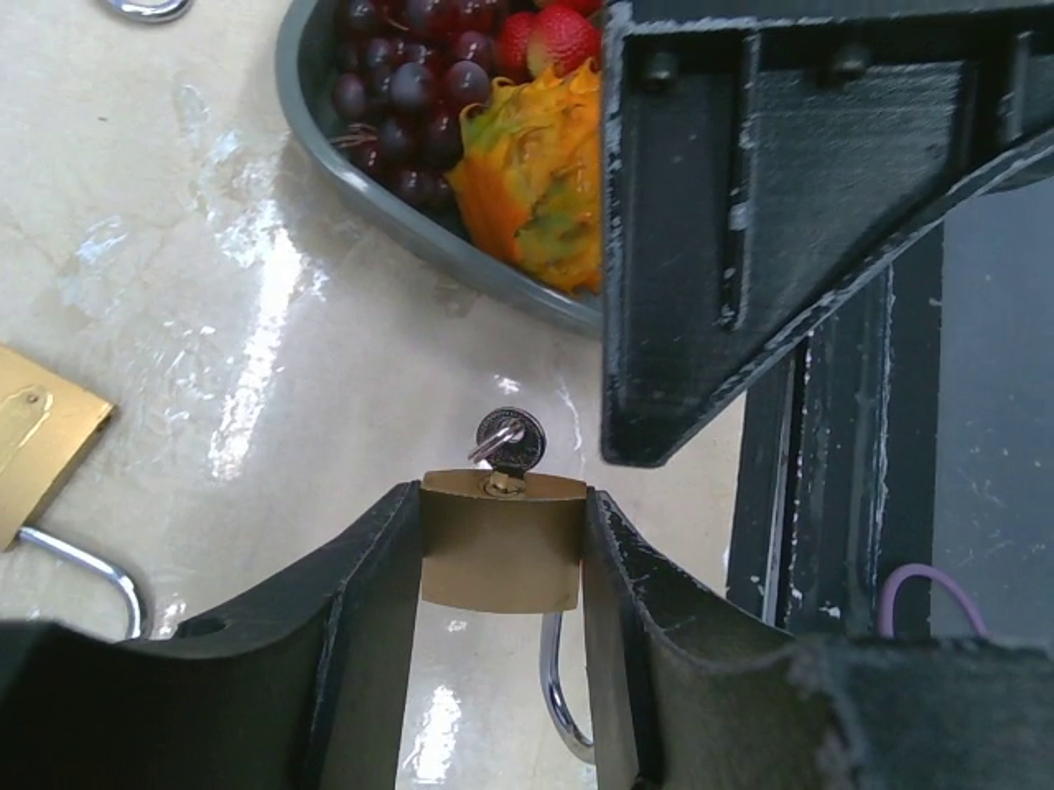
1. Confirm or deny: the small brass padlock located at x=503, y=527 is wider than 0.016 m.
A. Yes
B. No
A
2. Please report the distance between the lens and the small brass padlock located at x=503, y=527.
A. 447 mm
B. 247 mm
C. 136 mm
C
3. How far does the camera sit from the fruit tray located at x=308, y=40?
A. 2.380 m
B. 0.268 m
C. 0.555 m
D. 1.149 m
B
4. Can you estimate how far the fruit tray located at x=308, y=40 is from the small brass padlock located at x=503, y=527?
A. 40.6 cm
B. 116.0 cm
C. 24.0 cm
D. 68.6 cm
C
